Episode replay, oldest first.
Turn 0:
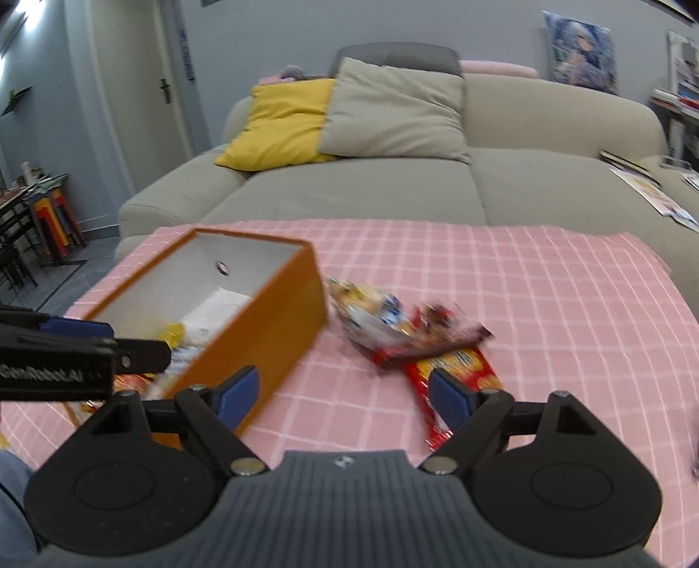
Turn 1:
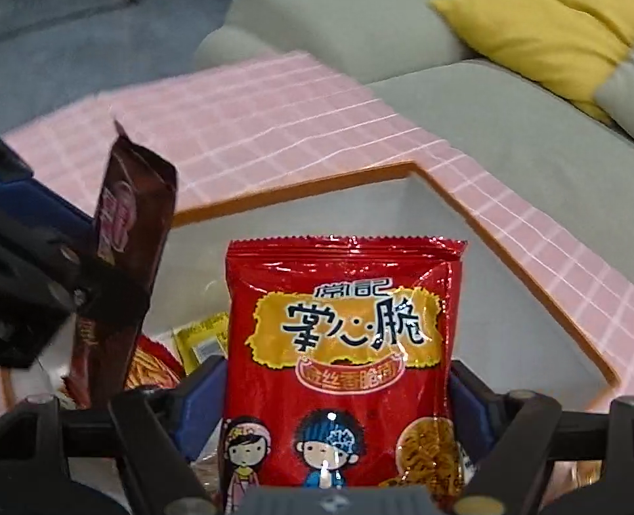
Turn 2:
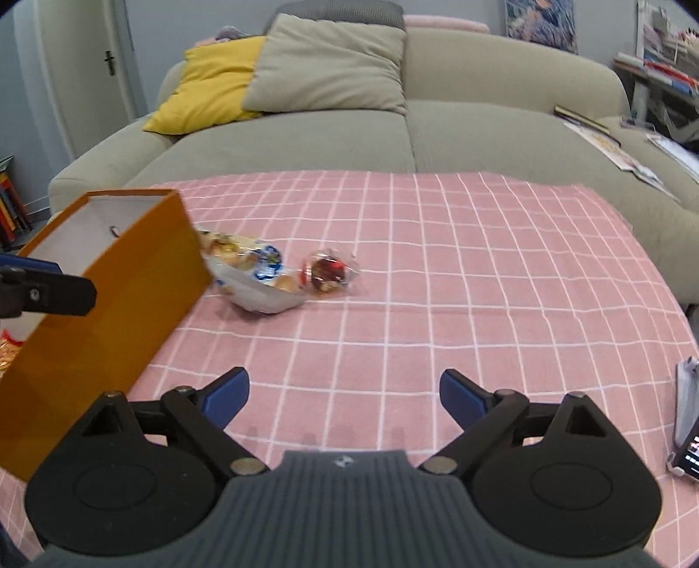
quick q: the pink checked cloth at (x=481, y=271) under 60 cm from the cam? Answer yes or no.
Yes.

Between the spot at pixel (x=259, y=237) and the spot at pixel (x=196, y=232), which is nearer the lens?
spot at pixel (x=196, y=232)

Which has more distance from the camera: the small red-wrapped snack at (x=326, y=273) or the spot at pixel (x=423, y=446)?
small red-wrapped snack at (x=326, y=273)

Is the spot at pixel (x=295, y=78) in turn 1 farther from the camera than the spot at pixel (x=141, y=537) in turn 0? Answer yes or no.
Yes.

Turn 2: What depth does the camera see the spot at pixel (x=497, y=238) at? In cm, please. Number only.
36.5

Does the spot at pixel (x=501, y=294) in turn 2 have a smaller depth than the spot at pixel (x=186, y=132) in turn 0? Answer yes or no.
Yes.

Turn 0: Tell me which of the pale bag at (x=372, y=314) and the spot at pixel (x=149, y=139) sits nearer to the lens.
pale bag at (x=372, y=314)

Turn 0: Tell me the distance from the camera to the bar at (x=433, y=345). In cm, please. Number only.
32.7

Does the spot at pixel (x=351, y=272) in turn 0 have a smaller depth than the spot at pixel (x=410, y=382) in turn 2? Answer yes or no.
No.

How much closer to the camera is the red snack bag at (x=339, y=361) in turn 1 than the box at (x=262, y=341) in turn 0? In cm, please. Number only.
16.7

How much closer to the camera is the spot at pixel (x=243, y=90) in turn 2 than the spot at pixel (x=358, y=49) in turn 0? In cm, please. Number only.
23.4

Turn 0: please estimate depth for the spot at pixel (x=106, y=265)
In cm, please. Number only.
166.5

